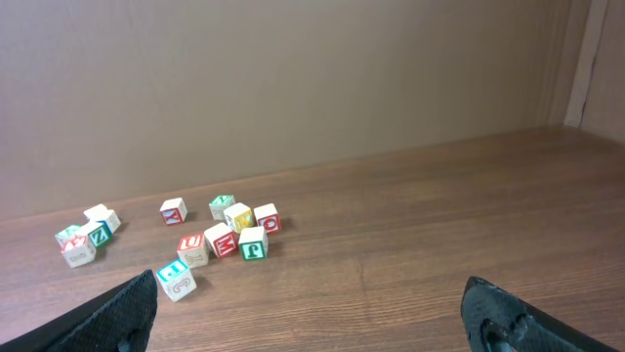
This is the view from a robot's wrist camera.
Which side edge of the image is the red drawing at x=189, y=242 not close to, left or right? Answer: right
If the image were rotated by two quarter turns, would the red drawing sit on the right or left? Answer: right
